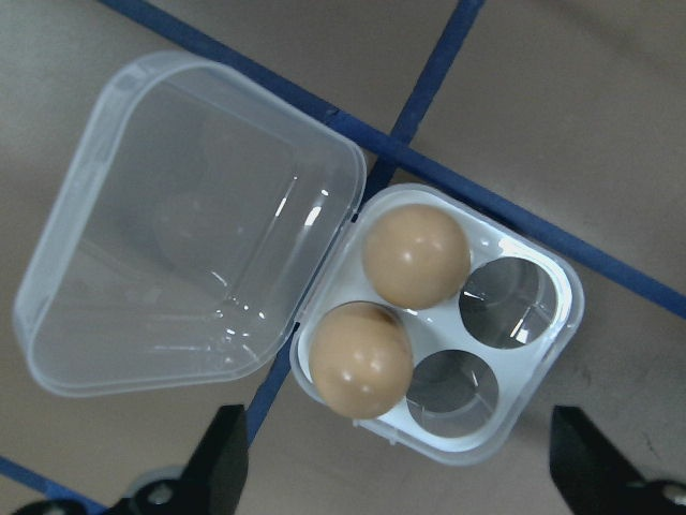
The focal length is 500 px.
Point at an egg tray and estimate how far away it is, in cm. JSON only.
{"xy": [487, 343], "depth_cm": 21.1}
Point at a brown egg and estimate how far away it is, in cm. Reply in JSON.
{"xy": [360, 353], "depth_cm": 18.4}
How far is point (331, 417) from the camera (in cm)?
24.9
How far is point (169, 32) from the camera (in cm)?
21.6
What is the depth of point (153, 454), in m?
0.25
